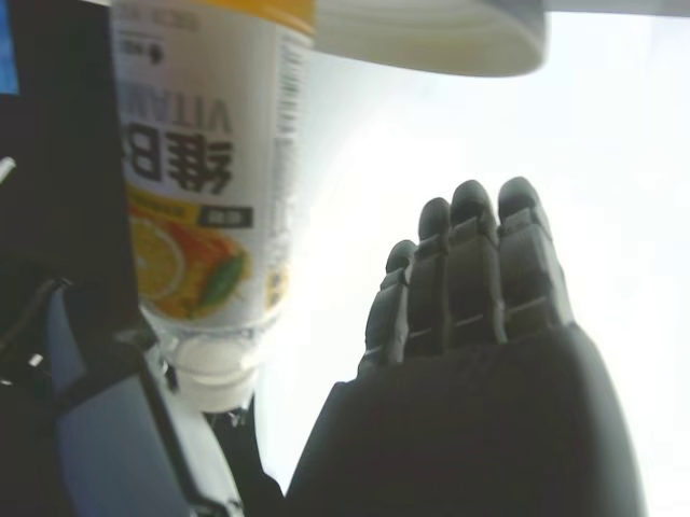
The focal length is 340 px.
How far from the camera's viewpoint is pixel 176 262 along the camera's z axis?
0.124 metres
